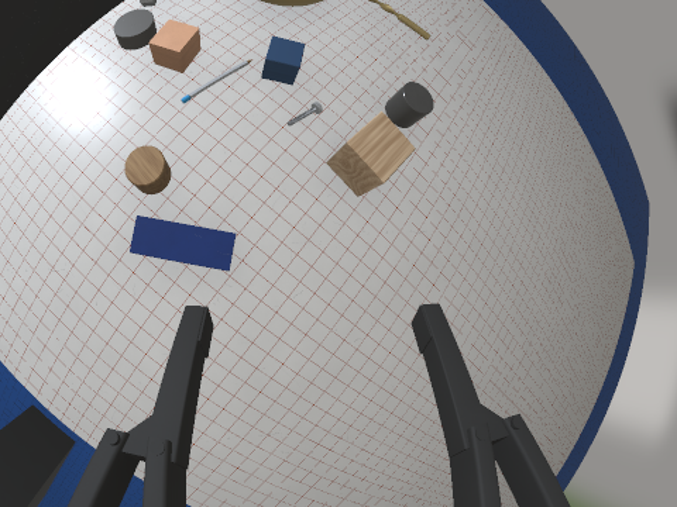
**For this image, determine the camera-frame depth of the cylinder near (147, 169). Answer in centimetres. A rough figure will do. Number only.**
23

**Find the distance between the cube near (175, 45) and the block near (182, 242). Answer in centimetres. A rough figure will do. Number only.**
22

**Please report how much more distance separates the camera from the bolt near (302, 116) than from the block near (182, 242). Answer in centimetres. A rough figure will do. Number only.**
6

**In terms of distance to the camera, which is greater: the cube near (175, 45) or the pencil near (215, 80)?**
pencil

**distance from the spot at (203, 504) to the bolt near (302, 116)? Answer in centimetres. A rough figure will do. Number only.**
49

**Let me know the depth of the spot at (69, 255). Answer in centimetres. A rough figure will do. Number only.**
23

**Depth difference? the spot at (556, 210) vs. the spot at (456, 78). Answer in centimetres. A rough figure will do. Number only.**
9

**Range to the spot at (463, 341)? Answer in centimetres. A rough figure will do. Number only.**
40

